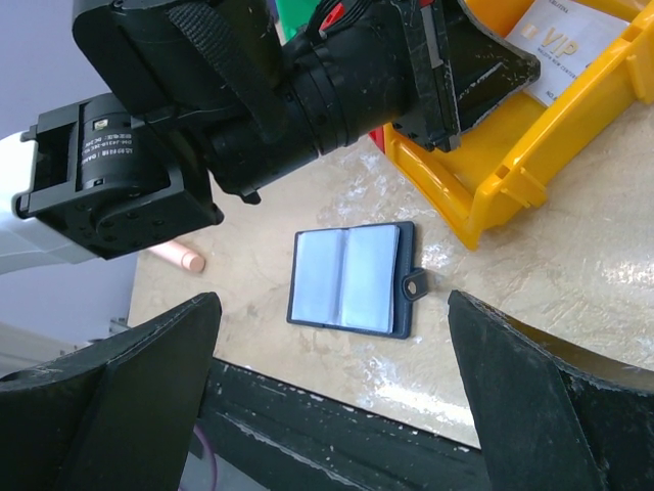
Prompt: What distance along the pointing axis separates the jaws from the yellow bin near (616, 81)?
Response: 130 millimetres

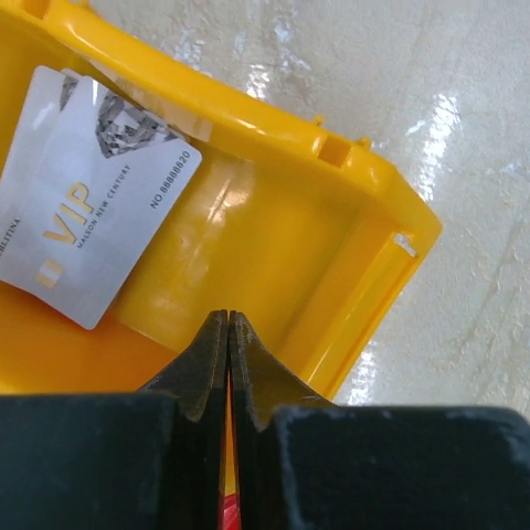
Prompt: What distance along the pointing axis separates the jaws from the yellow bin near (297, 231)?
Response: 57 millimetres

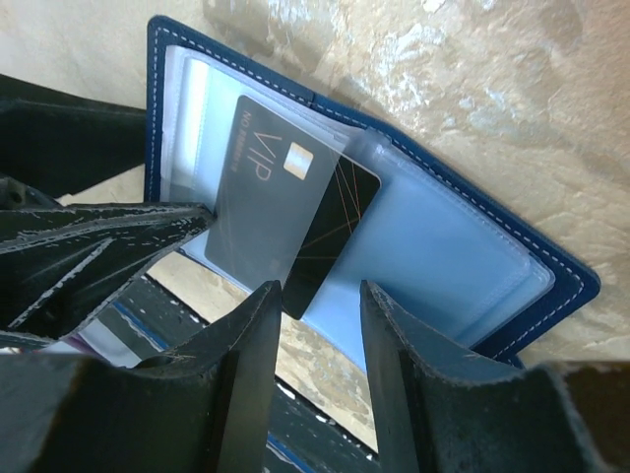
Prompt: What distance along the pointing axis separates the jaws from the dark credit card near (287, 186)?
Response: 19 millimetres

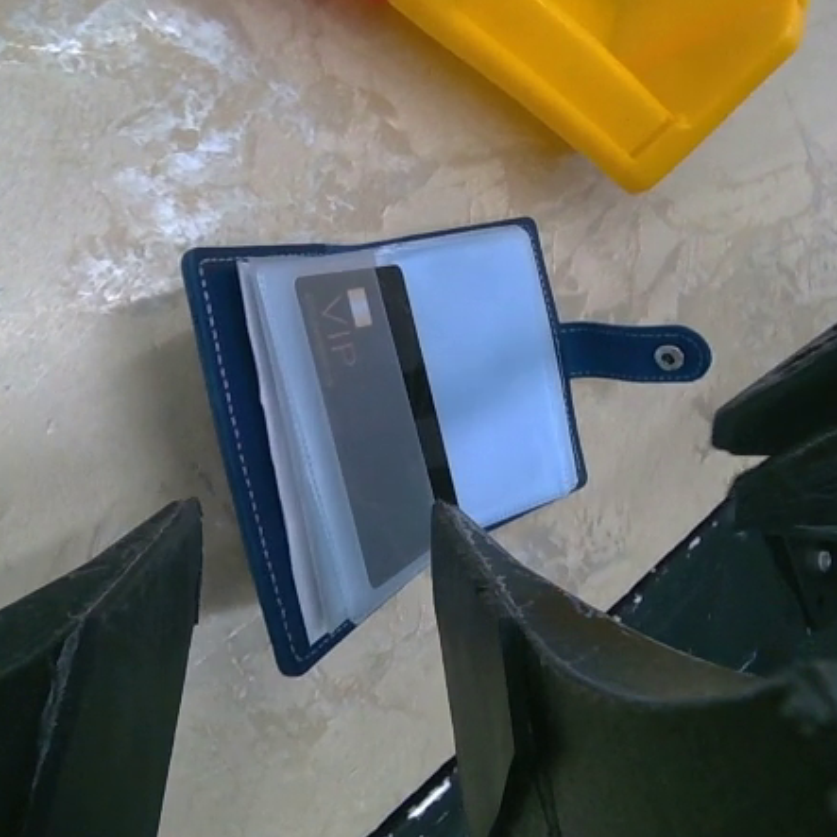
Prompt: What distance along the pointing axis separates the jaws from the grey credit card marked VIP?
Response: 44 millimetres

